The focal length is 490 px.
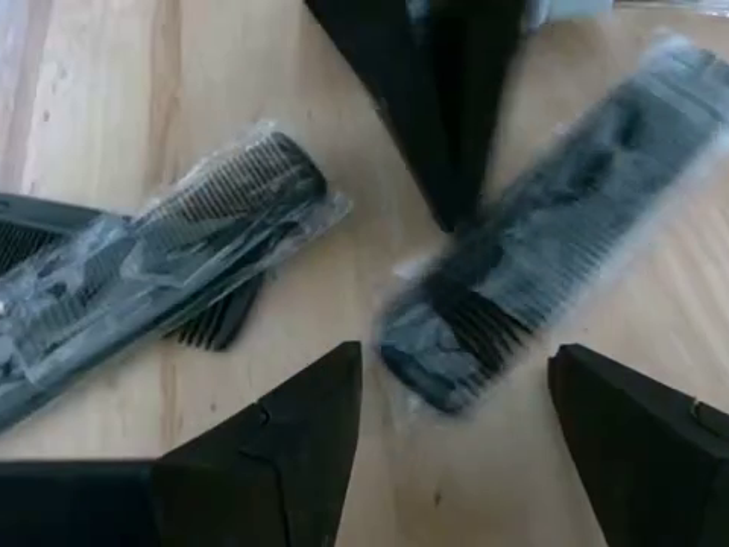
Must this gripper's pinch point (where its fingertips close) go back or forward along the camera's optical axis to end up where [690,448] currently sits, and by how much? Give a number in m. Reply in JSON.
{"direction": "back", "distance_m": 0.050}

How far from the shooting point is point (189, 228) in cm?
13.3

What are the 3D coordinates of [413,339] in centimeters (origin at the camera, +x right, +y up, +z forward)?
(1.2, -1.5, 11.3)

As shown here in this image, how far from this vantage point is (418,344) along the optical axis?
112 mm

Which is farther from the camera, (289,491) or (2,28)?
(2,28)

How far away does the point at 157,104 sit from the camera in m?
0.158

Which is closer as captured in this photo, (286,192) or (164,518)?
(164,518)

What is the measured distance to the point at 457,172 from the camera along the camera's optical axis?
11.6 cm

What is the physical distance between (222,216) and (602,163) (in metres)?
0.100

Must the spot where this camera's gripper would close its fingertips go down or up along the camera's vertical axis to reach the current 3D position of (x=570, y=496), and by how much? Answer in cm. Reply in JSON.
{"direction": "down", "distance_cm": 2.5}

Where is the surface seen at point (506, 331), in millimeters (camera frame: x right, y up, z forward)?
(32, -13, 110)

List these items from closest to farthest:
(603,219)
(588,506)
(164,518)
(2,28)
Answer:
(164,518), (588,506), (603,219), (2,28)

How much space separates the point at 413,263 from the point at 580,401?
5.0cm

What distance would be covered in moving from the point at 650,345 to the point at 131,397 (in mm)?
118

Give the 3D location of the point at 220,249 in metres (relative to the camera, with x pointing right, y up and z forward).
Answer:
(-0.036, 0.006, 0.129)

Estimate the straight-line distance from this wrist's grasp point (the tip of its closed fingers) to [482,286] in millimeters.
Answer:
20

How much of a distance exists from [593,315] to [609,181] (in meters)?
0.037

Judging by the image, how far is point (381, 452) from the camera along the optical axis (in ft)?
0.340

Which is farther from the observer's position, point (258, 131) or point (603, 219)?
point (258, 131)

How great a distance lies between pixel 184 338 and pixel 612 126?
0.123m

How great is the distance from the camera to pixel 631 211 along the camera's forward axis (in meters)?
0.116

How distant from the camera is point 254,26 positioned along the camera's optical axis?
166 millimetres

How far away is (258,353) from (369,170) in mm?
56

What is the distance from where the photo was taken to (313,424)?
71 millimetres

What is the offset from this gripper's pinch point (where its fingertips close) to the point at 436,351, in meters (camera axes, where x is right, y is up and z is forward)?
(-0.004, 0.002, 0.003)

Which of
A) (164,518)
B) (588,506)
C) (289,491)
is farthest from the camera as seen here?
(588,506)

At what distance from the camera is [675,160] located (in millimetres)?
120
